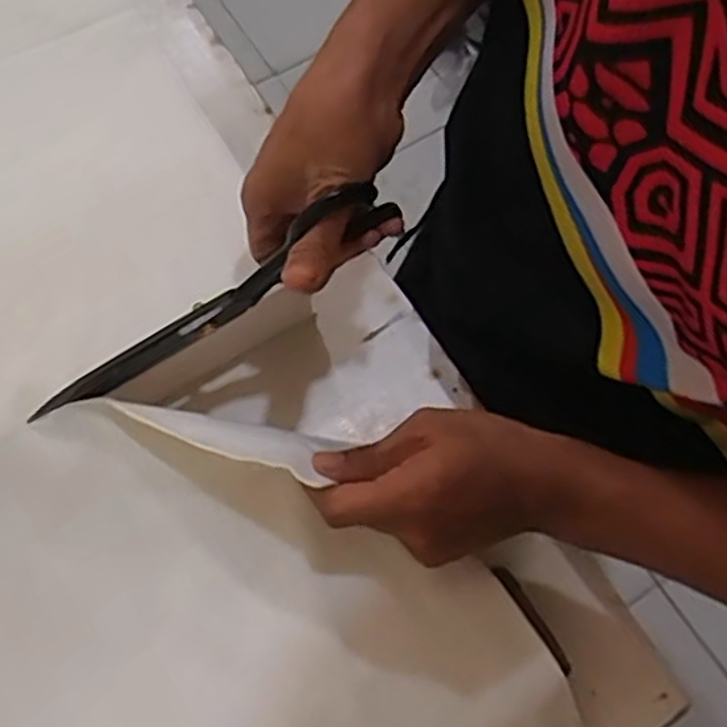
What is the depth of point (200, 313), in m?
0.462
